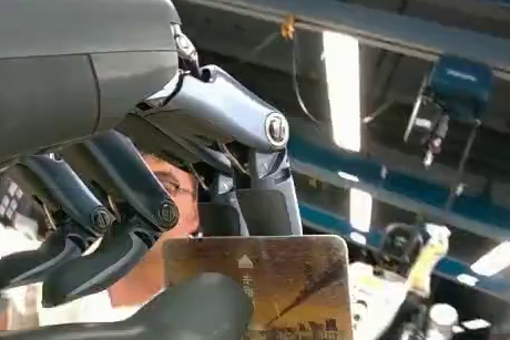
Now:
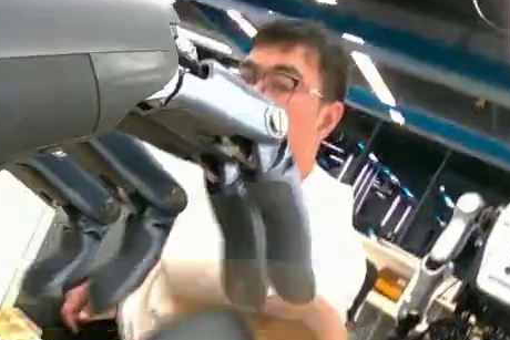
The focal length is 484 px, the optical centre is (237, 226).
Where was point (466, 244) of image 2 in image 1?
hidden
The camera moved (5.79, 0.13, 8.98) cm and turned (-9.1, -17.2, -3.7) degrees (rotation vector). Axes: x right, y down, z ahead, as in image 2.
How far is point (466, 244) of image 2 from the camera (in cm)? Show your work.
In image 1: hidden, so can't triangulate
Depth ≈ 190.6 cm
